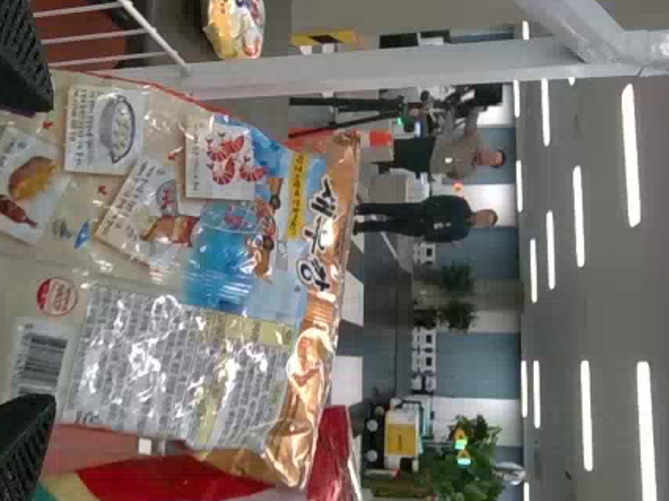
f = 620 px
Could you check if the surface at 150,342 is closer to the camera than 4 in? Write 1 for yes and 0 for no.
0
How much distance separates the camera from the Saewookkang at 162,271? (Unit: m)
~0.251 m.
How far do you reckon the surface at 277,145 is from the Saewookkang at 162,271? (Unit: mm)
~75 mm.
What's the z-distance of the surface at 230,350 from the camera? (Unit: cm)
~25.9 cm.
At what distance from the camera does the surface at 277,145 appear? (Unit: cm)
~27.5 cm.
